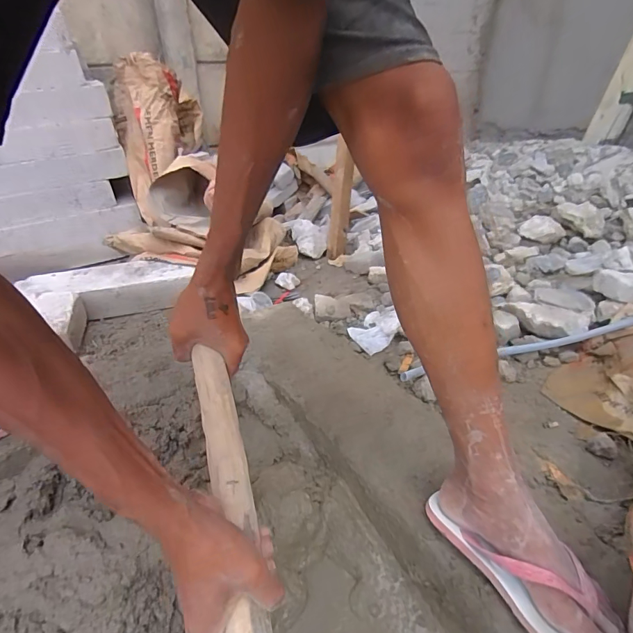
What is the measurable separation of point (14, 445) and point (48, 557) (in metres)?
0.258

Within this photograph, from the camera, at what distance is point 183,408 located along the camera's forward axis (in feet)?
2.492

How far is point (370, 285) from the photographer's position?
4.154ft

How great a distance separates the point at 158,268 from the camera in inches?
50.16

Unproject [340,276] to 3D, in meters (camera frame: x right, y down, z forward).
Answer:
(0.079, -0.126, 1.337)

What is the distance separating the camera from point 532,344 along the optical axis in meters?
0.967

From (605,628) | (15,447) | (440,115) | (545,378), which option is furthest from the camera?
(545,378)

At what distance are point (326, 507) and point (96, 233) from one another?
1356 millimetres

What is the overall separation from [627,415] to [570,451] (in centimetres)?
12.7

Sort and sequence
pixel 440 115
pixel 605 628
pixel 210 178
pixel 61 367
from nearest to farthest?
pixel 61 367 → pixel 440 115 → pixel 605 628 → pixel 210 178

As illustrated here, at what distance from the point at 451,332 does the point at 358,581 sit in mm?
395

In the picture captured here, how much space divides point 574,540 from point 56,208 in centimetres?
167.7

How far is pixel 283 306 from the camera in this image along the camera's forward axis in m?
1.109

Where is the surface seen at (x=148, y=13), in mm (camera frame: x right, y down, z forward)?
(-758, -1357, 1903)

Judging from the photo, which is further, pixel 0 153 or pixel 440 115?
pixel 0 153

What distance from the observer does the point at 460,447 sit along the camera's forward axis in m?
0.489

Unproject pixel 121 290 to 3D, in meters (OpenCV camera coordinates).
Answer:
(-0.588, -0.074, 1.220)

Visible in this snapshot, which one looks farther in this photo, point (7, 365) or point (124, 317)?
point (124, 317)

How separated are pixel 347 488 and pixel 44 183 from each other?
141.6cm

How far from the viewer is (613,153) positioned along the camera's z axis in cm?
151.9

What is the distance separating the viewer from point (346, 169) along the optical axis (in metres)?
1.403

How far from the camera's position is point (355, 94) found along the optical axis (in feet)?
1.227

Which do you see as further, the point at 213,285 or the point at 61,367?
the point at 213,285
